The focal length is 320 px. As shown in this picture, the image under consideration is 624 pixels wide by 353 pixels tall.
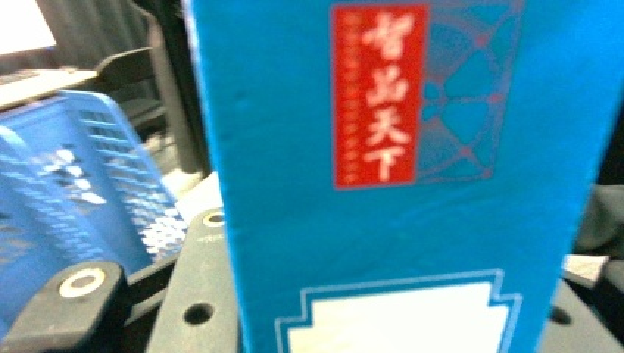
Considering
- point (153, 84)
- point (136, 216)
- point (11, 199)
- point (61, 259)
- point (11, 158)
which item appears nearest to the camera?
point (11, 158)

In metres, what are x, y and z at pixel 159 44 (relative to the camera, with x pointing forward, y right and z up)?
(1.333, -0.640, 0.555)

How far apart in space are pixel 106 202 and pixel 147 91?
1961 mm

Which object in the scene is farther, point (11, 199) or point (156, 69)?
point (156, 69)

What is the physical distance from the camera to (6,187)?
0.303 meters

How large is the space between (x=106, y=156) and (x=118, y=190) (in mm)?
52

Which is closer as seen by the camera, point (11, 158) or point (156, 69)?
point (11, 158)

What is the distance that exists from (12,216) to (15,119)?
0.313 ft

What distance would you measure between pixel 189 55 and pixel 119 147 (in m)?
1.209

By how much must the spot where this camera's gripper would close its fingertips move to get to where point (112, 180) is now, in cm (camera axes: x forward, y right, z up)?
(28.1, -24.9, -0.9)

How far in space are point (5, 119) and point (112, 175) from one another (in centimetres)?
10.9

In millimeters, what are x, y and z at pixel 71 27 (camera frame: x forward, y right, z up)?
(2056, -1563, 973)

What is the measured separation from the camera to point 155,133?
2139 millimetres

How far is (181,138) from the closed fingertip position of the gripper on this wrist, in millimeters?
1633

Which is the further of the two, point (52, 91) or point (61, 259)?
point (52, 91)

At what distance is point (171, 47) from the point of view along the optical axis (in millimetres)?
1329

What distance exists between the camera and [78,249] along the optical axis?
315mm

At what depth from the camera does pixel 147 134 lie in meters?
2.090

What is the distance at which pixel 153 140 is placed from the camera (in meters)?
2.377

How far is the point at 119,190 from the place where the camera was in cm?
39.5

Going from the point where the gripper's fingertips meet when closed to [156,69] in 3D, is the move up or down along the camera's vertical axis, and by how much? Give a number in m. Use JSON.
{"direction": "up", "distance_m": 0.472}

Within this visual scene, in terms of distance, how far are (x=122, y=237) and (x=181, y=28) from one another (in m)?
1.203

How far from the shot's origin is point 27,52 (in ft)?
5.645

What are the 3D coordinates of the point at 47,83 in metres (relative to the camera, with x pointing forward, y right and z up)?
(1.392, -1.162, 0.413)

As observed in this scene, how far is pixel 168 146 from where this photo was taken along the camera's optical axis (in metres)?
2.324

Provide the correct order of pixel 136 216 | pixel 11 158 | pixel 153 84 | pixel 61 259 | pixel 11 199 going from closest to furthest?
pixel 11 158, pixel 11 199, pixel 61 259, pixel 136 216, pixel 153 84
